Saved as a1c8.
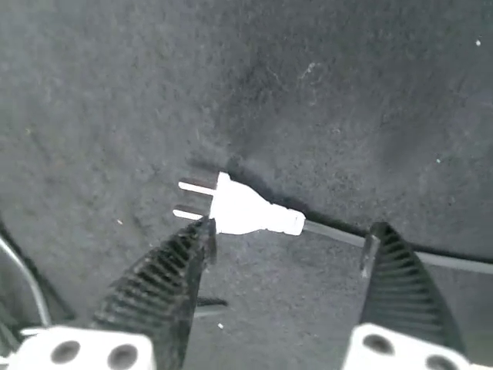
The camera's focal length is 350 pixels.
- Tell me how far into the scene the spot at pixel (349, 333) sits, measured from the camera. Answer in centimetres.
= 17.2
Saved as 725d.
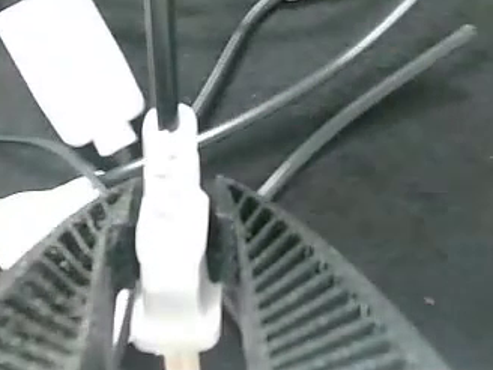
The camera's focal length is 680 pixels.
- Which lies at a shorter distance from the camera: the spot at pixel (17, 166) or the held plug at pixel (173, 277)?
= held plug at pixel (173, 277)
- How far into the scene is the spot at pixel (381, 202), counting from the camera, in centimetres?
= 22.4
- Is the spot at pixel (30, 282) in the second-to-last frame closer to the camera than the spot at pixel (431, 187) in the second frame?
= yes
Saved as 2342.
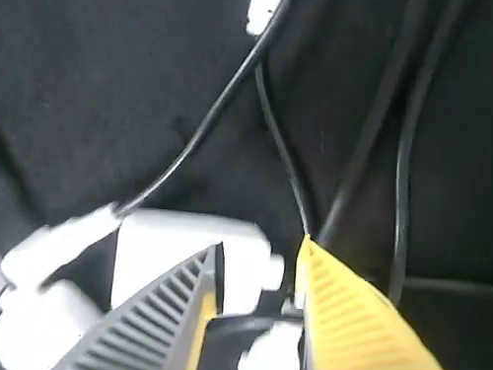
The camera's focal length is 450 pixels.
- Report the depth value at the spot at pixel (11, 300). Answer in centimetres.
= 15.1
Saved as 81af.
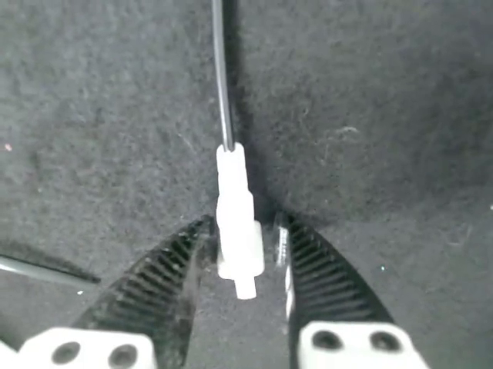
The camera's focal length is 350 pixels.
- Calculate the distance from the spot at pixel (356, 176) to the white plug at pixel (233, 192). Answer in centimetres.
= 3.8
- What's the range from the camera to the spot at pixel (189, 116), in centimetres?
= 9.8
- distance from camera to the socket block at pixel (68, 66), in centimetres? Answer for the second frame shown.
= 21.1
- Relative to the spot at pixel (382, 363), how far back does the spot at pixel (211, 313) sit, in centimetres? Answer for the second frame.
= 3.7
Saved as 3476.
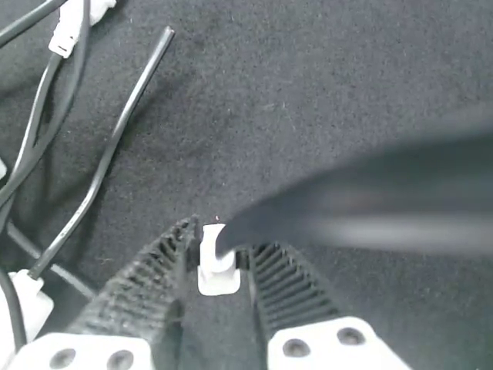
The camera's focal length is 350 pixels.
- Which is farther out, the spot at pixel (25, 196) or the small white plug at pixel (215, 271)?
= spot at pixel (25, 196)
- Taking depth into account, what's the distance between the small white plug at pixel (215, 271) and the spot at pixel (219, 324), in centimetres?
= 5.7
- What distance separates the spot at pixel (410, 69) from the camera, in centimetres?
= 16.6
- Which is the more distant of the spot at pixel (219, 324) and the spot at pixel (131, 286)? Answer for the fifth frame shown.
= spot at pixel (219, 324)
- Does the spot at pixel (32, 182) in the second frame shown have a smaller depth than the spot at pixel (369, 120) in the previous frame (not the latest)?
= no
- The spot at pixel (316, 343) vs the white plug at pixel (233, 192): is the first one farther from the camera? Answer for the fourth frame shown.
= no
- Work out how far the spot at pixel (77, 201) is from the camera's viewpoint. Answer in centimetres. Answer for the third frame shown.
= 15.8
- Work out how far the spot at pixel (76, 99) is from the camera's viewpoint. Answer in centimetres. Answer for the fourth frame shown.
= 9.7
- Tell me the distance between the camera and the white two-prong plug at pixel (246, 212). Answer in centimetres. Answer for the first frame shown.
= 14.3
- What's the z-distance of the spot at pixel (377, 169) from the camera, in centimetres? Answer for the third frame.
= 15.7
